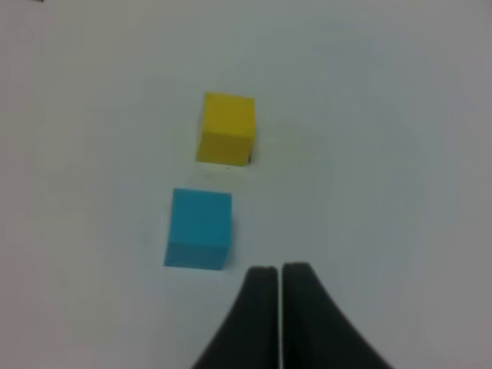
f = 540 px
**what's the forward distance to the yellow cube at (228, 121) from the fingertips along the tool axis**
289 mm more.

